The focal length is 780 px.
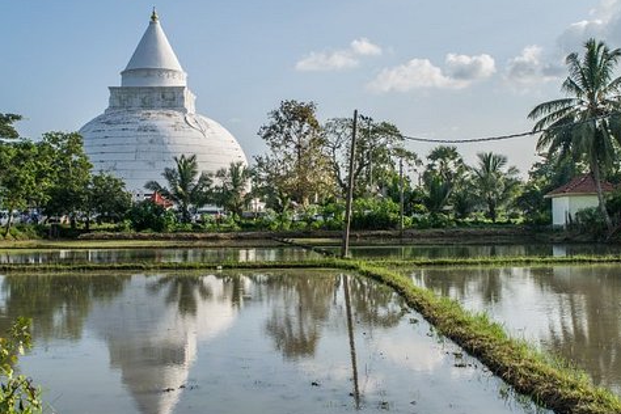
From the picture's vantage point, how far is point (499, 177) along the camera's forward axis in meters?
51.7

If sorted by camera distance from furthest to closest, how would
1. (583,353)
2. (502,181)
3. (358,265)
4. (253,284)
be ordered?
1. (502,181)
2. (358,265)
3. (253,284)
4. (583,353)

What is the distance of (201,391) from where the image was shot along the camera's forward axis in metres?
7.68

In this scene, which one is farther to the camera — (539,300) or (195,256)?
(195,256)

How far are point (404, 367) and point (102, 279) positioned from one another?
40.6ft

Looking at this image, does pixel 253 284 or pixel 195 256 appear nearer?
pixel 253 284

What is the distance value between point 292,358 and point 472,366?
2107 mm

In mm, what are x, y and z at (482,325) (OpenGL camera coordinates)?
(2378, -1637, -10752)

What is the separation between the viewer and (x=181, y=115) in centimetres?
6579

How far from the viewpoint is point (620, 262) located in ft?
73.0

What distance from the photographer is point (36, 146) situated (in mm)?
41011

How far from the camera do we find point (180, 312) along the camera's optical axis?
43.7 feet

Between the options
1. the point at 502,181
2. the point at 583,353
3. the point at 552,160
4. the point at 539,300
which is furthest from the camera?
the point at 502,181

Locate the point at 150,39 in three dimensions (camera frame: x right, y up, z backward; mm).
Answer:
(-13693, 14249, -65829)

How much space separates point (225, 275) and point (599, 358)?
12.9 meters

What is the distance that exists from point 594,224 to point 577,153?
364cm

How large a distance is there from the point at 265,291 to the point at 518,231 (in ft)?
82.5

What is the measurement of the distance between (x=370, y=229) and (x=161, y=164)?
83.9ft

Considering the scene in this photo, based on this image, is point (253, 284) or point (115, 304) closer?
point (115, 304)

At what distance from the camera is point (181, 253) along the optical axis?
1203 inches

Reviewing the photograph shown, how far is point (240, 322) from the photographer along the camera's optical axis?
479 inches

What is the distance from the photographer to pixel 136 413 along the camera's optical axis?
22.6ft

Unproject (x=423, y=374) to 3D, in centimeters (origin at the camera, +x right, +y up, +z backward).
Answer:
(122, -180, -839)
